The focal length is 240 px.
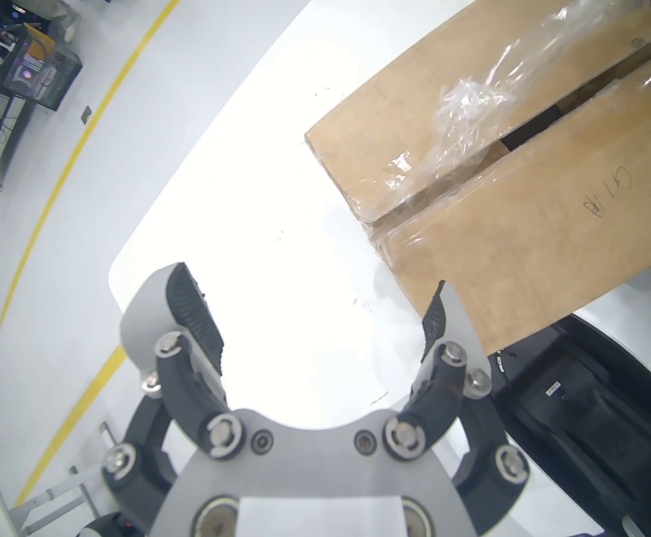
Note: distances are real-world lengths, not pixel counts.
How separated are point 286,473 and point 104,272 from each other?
1989mm

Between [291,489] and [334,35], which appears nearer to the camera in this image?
[291,489]

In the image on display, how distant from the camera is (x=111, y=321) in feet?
4.829

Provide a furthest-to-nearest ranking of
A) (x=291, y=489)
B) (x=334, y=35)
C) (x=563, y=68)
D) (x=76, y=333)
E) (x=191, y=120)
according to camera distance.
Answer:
(x=76, y=333) → (x=191, y=120) → (x=334, y=35) → (x=563, y=68) → (x=291, y=489)

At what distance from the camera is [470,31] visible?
0.183m

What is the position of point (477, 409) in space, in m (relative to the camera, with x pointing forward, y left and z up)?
(0.076, -0.052, -0.045)

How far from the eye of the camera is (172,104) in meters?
1.331

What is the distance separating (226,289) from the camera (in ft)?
1.504

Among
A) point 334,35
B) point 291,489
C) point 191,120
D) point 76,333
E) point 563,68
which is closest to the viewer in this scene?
point 291,489

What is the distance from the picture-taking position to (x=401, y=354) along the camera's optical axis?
35.2 centimetres

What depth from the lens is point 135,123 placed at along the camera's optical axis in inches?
56.49

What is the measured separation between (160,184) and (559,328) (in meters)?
1.810

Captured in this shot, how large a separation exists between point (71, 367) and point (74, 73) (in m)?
2.280

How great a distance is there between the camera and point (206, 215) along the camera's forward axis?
0.478 m

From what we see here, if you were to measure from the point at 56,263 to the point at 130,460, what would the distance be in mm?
2534

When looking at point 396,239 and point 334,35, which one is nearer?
point 396,239

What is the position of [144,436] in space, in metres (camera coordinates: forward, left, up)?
(0.070, 0.053, -0.050)

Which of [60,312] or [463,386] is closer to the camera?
[463,386]

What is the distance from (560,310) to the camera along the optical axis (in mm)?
164

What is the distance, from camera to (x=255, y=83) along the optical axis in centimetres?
44.5

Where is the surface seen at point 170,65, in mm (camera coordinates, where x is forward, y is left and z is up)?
(1350, 875, 1224)

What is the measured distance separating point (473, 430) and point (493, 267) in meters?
0.143

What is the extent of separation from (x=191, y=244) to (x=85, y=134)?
2039 mm
